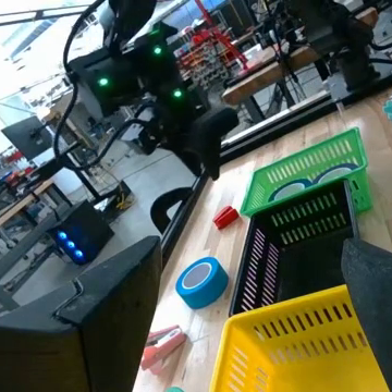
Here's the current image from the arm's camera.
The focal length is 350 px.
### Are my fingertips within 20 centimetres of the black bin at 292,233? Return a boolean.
False

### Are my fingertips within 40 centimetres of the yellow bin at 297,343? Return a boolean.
True

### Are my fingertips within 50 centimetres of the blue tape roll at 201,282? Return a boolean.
True

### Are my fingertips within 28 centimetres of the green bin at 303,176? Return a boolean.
False

